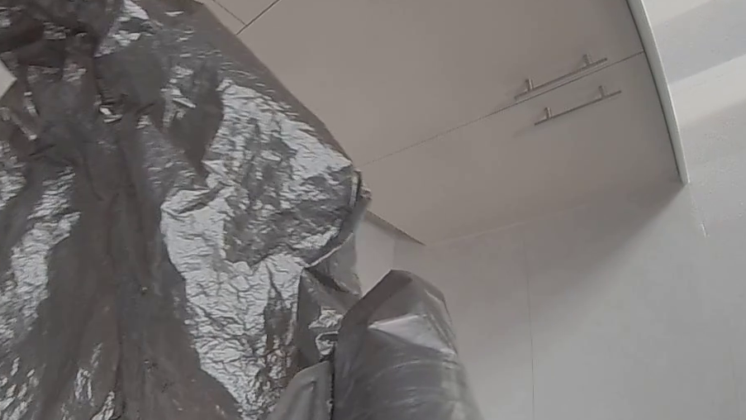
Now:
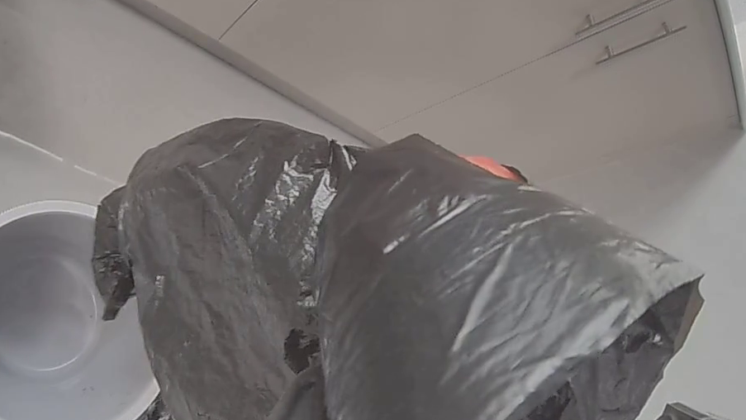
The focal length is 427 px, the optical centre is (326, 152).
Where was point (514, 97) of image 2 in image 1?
[457, 152]
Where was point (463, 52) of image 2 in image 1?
[408, 111]
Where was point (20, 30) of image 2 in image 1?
out of view
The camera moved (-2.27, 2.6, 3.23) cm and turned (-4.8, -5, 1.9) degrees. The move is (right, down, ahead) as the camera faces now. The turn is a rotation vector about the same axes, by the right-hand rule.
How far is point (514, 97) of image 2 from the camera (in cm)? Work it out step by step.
In image 1: (457, 152)
Lens distortion: too large to triangulate
Depth by eye ≈ 72.1 cm
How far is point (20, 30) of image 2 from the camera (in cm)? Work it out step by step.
In image 1: out of view, so can't triangulate
Depth by eye ≈ 59.4 cm
